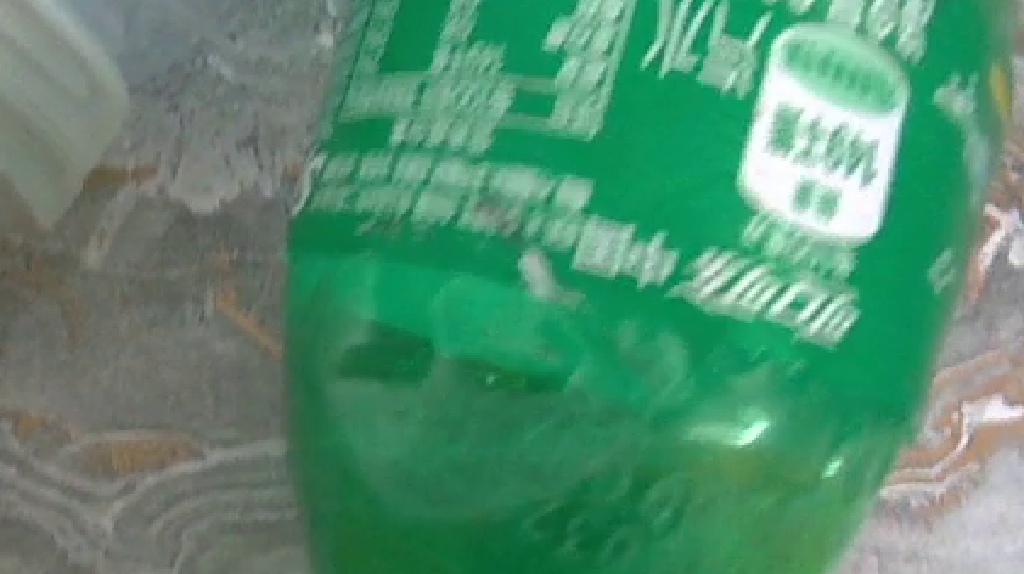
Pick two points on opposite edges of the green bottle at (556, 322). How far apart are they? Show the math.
Real size ≈ 4.7 cm
Edge pixels: (287, 298), (931, 357)
Apparent size = √((931 - 287)² + (357 - 298)²) = 647 px
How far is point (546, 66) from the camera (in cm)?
6.4
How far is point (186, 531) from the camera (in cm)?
11.7
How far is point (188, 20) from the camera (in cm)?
12.4
